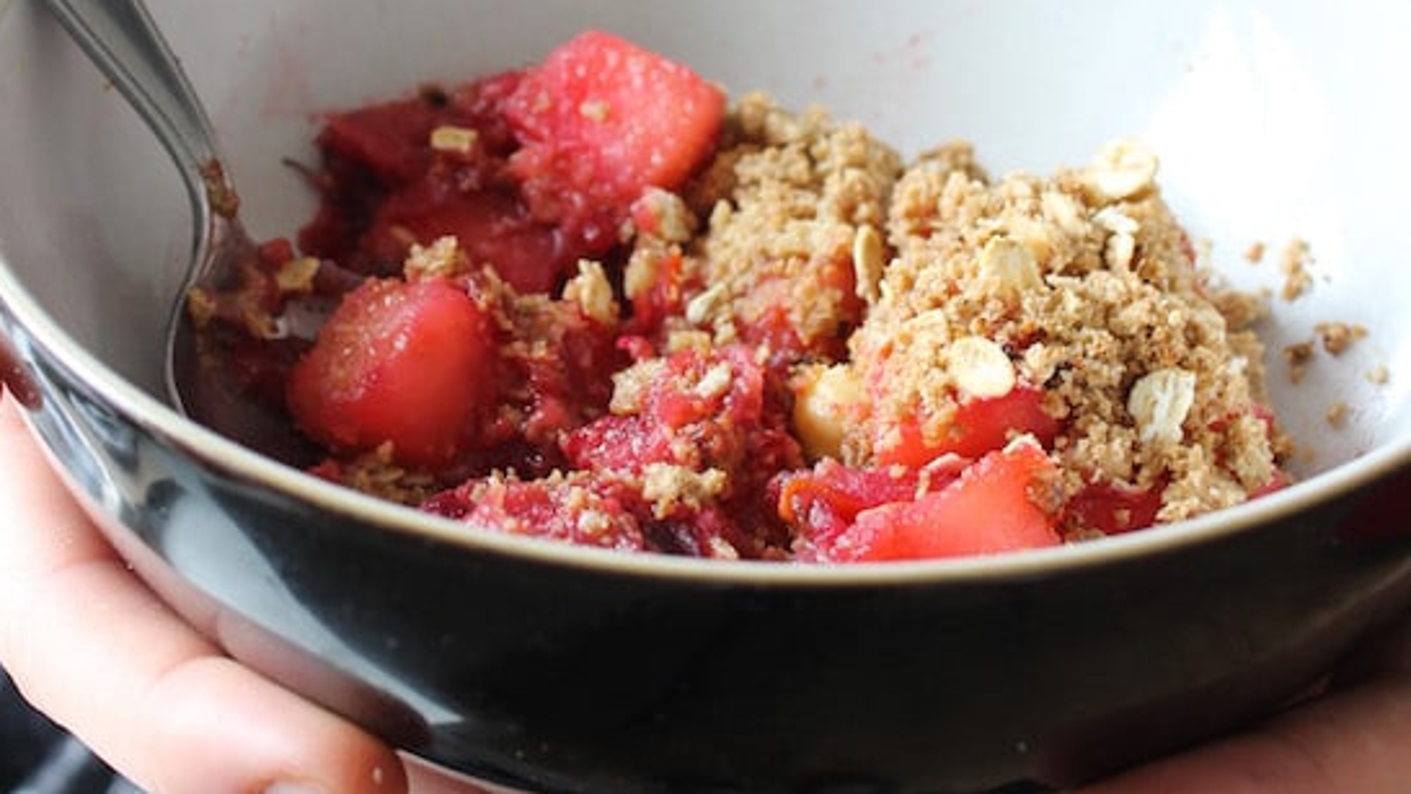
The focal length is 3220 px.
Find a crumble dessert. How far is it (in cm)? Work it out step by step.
Pixel: (742, 327)
Endpoints: (200, 303), (1262, 389)
Size in pixels = sqrt((1262 - 200)^2 + (389 - 303)^2) = 1065 px
Real size ≈ 12.0 cm
Distance from the camera = focal length * real size / size in pixels = 3220 * 12.0 / 1065 = 36.3 cm
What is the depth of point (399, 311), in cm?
36.2
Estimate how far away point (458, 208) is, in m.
0.390
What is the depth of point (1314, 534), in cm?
30.0
